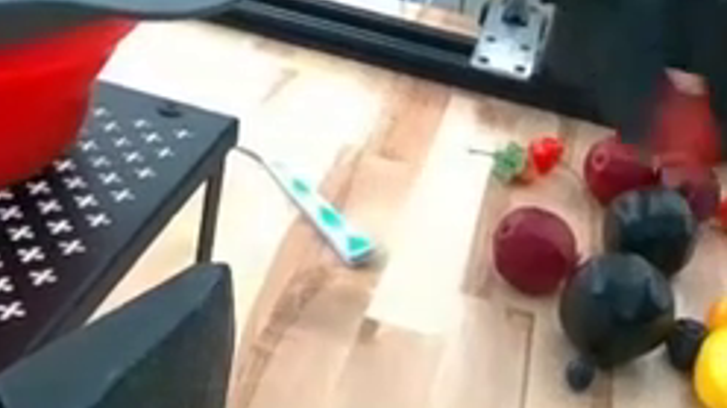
<question>20 millimetres wide hole, the dark red fruit seen at [532, 245] pass or not</question>
<answer>No</answer>
<question>Tell me how far into the scene the dark red fruit seen at [532, 245] sits, measured from the camera. Roughly is fine. Spell it out.</question>
<answer>Five hundred thirty-one millimetres</answer>
